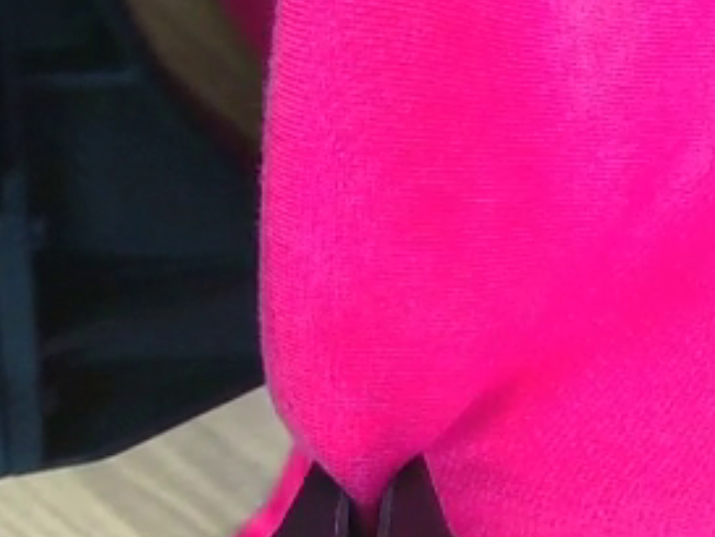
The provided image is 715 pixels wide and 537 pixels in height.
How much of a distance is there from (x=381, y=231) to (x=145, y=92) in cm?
4.1

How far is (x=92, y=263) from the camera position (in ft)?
0.53

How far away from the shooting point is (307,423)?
128 mm

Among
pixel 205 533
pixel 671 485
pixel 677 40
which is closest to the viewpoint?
pixel 677 40

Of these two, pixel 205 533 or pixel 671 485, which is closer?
pixel 671 485

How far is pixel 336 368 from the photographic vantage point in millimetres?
130

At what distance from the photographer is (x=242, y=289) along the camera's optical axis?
176 millimetres

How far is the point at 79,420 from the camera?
16.6cm

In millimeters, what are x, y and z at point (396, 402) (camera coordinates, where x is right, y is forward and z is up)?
(5, 137, -18)

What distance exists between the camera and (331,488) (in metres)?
0.12

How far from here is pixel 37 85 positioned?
14.1 cm

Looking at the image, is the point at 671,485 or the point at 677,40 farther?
the point at 671,485

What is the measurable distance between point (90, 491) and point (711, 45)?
0.551 feet

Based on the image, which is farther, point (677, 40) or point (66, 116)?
point (677, 40)

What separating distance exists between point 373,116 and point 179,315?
0.06 metres

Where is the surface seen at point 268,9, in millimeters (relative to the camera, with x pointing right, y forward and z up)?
(-16, 196, 48)

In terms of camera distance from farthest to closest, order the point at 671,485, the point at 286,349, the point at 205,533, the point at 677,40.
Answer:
the point at 205,533
the point at 671,485
the point at 677,40
the point at 286,349

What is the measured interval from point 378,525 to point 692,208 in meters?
0.10

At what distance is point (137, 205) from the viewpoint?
6.28 inches

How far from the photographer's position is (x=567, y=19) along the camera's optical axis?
0.17m

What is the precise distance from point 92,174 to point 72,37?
0.070 ft

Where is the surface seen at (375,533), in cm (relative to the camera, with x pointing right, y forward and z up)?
(0.2, 11.1, -2.9)
